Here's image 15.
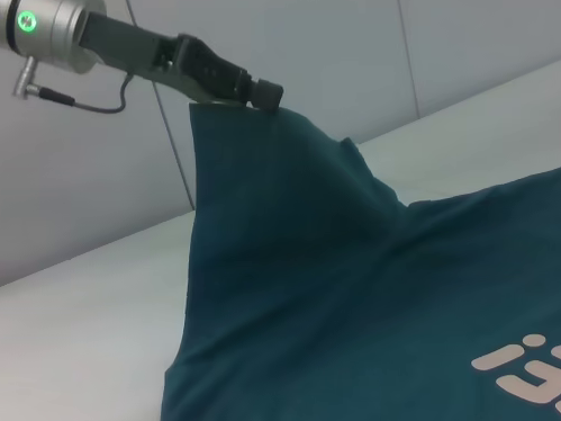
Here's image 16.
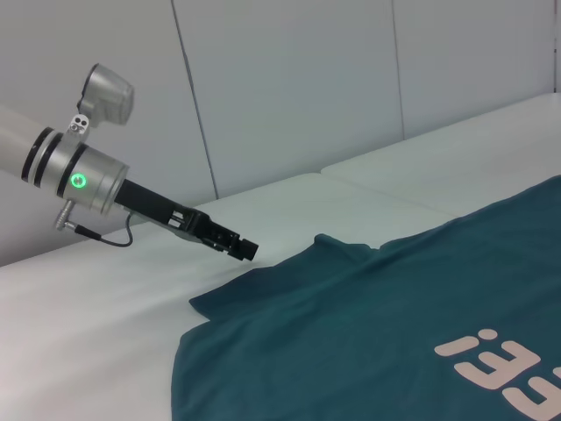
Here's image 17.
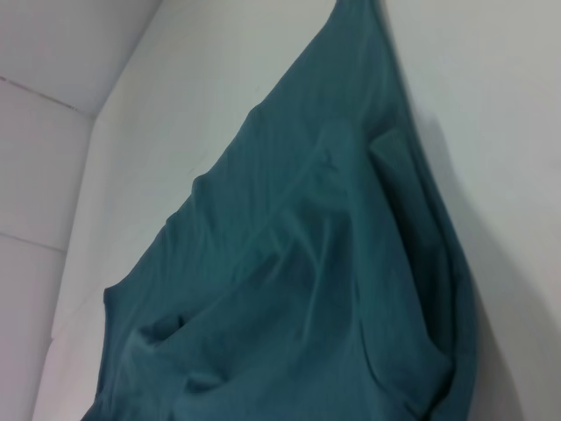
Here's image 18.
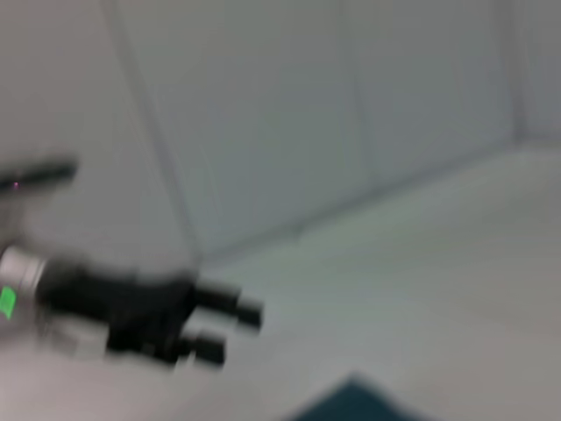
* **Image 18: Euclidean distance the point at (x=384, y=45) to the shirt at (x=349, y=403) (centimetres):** 74.5
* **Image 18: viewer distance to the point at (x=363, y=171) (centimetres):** 103.5
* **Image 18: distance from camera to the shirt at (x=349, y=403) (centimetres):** 49.6
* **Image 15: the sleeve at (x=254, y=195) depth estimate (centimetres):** 54.4
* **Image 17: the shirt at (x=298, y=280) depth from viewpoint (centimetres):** 36.2
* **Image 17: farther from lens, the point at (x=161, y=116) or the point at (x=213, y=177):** point at (x=161, y=116)
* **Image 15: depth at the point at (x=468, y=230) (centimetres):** 61.0
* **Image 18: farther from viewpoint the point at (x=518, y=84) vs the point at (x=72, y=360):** point at (x=518, y=84)
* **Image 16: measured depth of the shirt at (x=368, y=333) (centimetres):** 43.4
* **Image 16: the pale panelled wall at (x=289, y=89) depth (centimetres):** 90.2
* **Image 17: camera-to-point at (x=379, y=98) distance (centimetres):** 35.8
